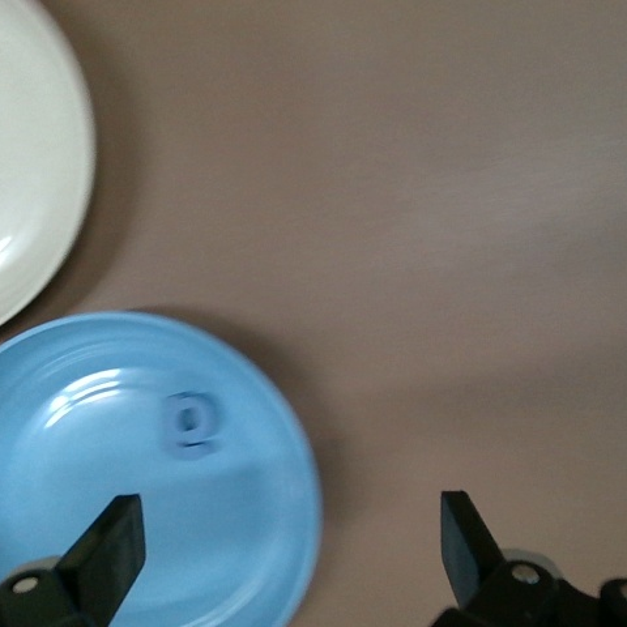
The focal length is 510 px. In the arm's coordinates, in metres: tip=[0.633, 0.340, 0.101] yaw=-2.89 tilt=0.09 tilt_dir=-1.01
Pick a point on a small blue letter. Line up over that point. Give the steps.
Small blue letter: pixel (190, 425)
Spot straight below the gripper: (310, 425)
Offset right in the image ≈ -0.062 m
Offset up in the image ≈ 0.001 m
Image right, in the arm's axes = (cos(yaw), sin(yaw)) = (cos(-2.89), sin(-2.89)) = (-0.969, -0.249)
Image up, in the arm's axes = (-sin(yaw), cos(yaw)) = (0.249, -0.969)
Move = offset right × image right + offset up × image up = -0.062 × (-0.969, -0.249) + 0.001 × (0.249, -0.969) = (0.060, 0.014) m
Goal = tip + move = (0.633, 0.340) + (0.060, 0.014) = (0.693, 0.354) m
Length of the move = √(0.060² + 0.014²) = 0.062 m
Already lined up (within 0.02 m)? 0.062 ≥ 0.02, so no
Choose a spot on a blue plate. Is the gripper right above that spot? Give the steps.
Blue plate: pixel (25, 482)
Spot straight below the gripper: (310, 425)
Offset right in the image ≈ -0.151 m
Offset up in the image ≈ -0.029 m
Image right, in the arm's axes = (cos(yaw), sin(yaw)) = (cos(-2.89), sin(-2.89)) = (-0.969, -0.249)
Image up, in the arm's axes = (-sin(yaw), cos(yaw)) = (0.249, -0.969)
Move = offset right × image right + offset up × image up = -0.151 × (-0.969, -0.249) + (-0.029) × (0.249, -0.969) = (0.139, 0.066) m
Goal = tip + move = (0.633, 0.340) + (0.139, 0.066) = (0.772, 0.406) m
Length of the move = √(0.139² + 0.066²) = 0.154 m
Lined up (within 0.02 m)? 0.154 ≥ 0.02, so no
